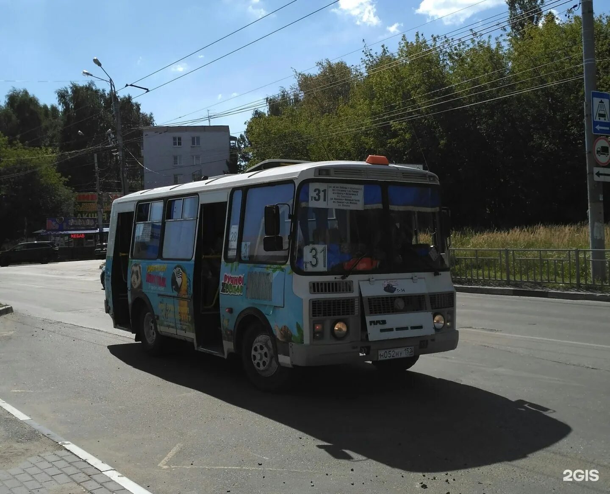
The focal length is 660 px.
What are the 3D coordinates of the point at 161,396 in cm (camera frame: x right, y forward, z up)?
(-167, 759, -173)

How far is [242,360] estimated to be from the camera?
8023 millimetres

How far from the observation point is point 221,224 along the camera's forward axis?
8.94 metres

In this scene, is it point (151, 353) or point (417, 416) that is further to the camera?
point (151, 353)

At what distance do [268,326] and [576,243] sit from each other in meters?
17.0

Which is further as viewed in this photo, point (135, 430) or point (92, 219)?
point (92, 219)

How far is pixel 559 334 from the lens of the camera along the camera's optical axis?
422 inches

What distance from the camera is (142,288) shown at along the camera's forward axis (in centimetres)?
1021

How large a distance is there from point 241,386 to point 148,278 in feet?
9.55

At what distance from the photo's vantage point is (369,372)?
833 cm

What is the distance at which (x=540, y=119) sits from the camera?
37.5 metres

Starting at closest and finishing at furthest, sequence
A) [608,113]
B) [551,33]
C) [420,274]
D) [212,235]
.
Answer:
1. [420,274]
2. [212,235]
3. [608,113]
4. [551,33]

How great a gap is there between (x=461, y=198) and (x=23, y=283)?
86.4 ft

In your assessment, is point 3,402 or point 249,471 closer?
point 249,471

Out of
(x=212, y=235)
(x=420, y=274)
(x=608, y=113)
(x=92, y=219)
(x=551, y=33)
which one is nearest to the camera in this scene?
(x=420, y=274)

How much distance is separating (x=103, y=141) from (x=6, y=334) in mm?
66896

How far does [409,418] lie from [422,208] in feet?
8.47

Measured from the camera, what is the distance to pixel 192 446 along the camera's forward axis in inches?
222

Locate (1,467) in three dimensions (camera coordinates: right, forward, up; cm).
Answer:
(-236, 508, -170)

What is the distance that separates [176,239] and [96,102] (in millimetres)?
73854

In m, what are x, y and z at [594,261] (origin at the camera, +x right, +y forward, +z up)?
(7.53, 17.06, -0.38)

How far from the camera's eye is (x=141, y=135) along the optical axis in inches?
3118

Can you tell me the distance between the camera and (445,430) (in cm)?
579
